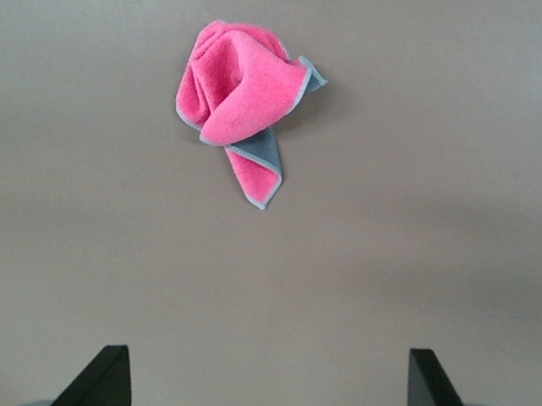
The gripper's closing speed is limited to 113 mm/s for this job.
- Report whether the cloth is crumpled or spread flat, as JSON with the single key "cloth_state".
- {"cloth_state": "crumpled"}
- Range to the point seen at x=523, y=198?
- 51.5 centimetres.
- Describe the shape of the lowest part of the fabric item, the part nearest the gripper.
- It tapers down to a pointed corner.
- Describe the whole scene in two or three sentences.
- A bunched-up pink cloth with a blue-grey underside and pale blue edging lies on a plain greyish surface. Two dark gripper fingers poke in at the bottom edge, one on the left and one on the right. The rest of the surface is empty.
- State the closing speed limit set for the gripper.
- The gripper's closing speed is limited to 113 mm/s.
